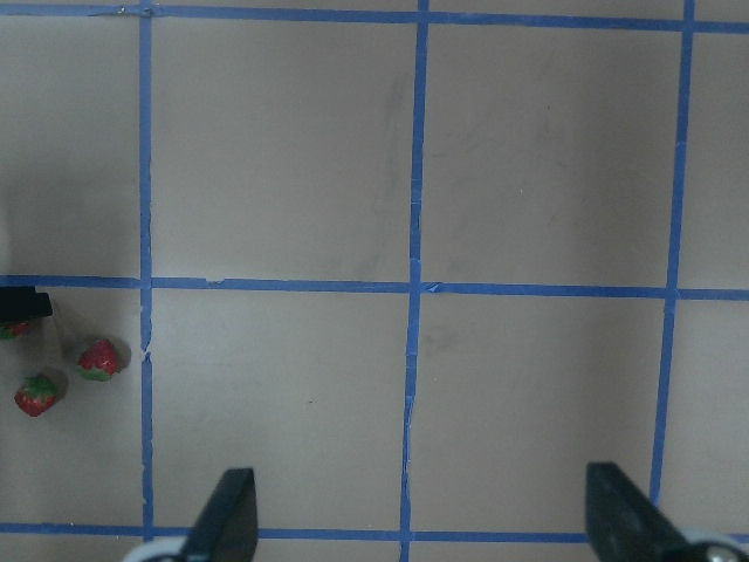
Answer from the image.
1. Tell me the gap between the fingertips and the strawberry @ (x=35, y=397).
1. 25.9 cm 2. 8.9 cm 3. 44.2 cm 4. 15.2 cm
3
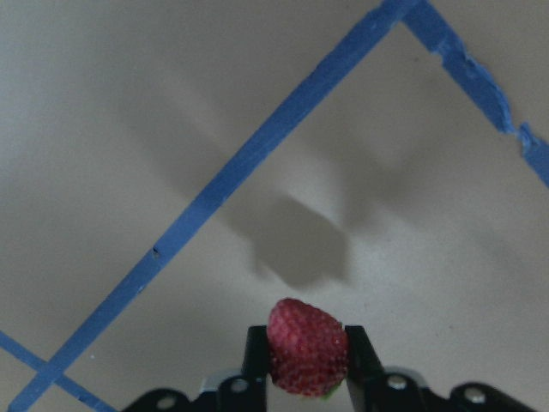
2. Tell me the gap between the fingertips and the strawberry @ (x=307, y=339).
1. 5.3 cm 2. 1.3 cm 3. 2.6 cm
3
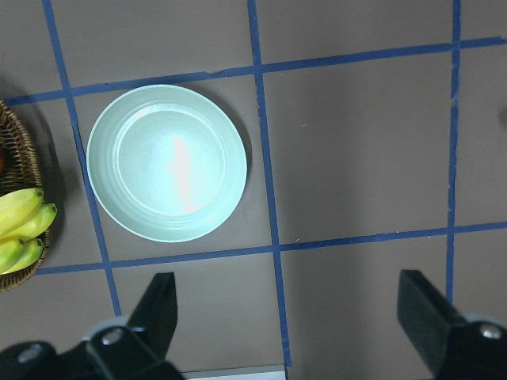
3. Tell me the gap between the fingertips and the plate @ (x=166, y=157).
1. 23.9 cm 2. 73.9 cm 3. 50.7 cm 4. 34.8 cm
4
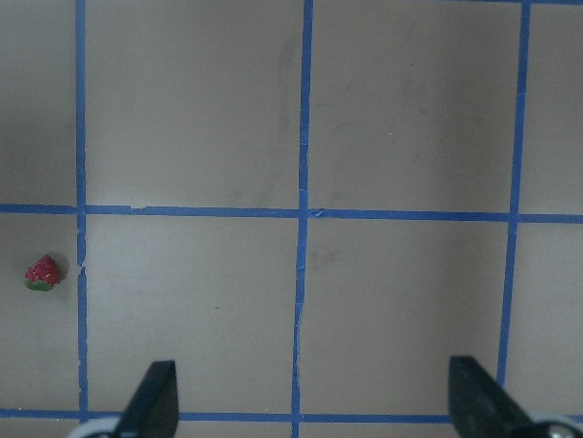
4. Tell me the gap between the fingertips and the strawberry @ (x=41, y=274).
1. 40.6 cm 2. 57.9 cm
1
